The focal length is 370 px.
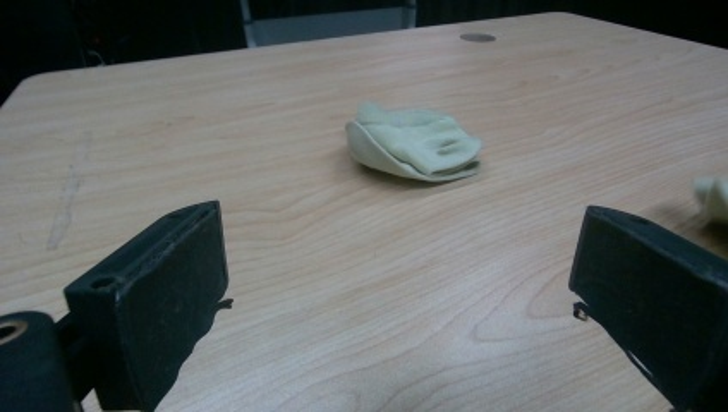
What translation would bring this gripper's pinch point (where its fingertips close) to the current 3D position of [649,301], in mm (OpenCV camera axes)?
(45, 11, -42)

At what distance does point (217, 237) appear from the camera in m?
0.09

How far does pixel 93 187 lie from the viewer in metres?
0.24

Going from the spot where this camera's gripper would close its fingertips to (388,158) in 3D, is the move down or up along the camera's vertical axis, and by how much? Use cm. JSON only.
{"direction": "up", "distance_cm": 3.6}

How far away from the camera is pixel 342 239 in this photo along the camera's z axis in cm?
20.2

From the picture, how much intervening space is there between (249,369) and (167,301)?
0.09m

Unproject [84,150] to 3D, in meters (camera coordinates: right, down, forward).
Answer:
(-0.215, -0.043, 0.284)

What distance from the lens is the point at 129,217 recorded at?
0.719ft

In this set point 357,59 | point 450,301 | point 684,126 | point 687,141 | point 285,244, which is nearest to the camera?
point 450,301

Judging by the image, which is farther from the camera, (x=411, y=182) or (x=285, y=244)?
(x=411, y=182)

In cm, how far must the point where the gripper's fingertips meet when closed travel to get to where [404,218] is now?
10.3

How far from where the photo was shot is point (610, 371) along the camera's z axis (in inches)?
5.59

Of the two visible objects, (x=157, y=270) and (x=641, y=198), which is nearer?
(x=157, y=270)

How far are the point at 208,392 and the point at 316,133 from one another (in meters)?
0.21

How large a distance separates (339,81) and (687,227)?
31.5 cm

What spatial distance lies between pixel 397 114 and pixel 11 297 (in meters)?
0.24

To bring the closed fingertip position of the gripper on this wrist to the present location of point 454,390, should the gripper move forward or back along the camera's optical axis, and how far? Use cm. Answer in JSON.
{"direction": "forward", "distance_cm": 2.4}

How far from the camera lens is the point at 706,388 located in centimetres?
6.1

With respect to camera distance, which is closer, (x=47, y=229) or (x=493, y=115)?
(x=47, y=229)

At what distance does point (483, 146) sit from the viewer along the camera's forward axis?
281 millimetres

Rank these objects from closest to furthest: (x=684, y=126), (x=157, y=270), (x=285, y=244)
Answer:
(x=157, y=270) < (x=285, y=244) < (x=684, y=126)

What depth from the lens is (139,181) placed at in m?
0.25

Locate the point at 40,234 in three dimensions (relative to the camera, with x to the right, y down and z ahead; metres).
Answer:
(-0.183, 0.016, 0.208)

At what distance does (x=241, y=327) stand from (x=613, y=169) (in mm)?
256

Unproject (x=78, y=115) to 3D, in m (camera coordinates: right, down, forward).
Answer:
(-0.260, -0.083, 0.336)

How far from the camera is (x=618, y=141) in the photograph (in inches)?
11.29

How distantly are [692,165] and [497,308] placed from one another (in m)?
0.21
